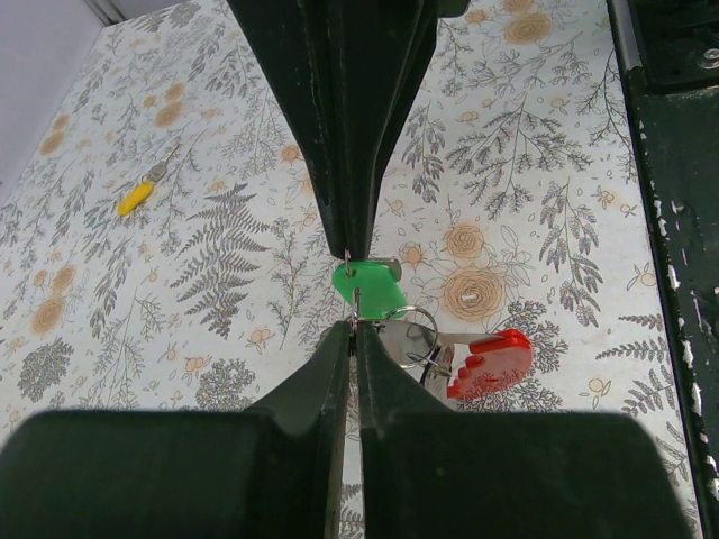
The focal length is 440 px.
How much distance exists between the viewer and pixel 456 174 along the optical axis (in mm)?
339

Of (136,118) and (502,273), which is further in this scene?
(136,118)

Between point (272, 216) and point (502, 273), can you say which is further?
point (272, 216)

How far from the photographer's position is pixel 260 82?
0.483m

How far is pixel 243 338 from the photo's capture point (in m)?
0.337

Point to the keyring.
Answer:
(407,335)

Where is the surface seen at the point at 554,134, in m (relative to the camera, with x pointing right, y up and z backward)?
(0.144, 0.106, -0.325)

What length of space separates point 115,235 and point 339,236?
40.2 cm

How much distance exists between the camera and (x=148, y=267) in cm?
40.9

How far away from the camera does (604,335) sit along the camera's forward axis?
0.253 meters

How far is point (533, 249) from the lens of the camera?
0.953ft

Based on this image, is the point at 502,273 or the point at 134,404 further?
the point at 134,404

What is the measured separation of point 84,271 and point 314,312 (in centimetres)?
27.3

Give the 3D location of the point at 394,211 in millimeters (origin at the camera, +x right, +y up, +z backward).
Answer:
(25, 50, -343)

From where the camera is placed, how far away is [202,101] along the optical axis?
50.6cm

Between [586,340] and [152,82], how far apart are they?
590mm

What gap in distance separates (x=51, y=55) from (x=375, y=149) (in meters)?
0.778

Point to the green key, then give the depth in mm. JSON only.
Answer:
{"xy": [371, 286], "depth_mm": 150}

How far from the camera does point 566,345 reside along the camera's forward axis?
0.844 ft
